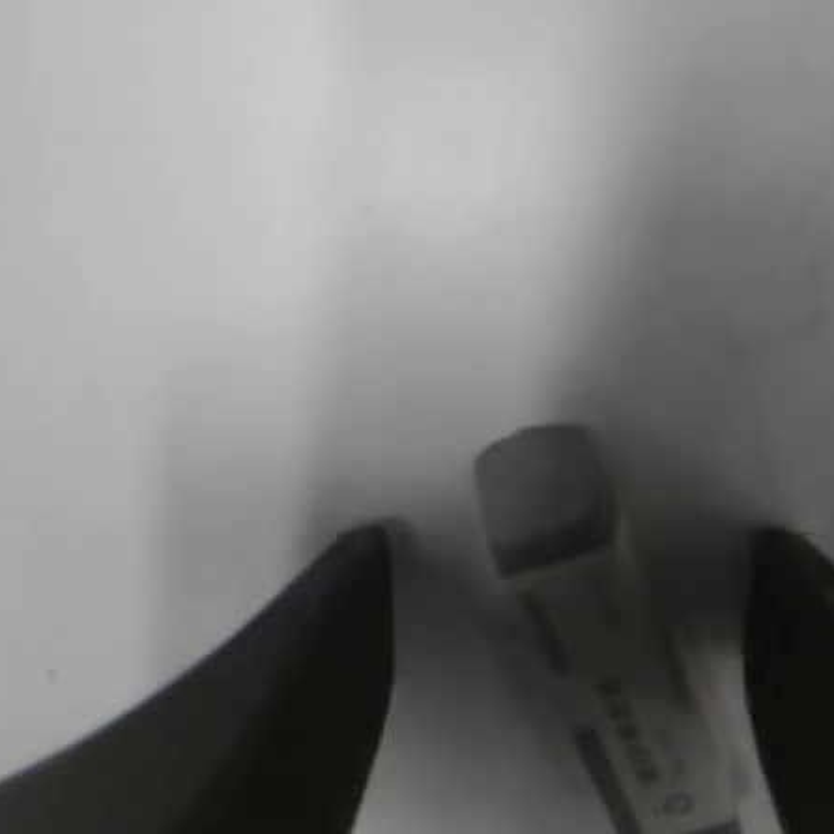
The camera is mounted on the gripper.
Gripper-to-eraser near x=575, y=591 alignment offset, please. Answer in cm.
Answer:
right: 0.1 cm, up: 0.5 cm
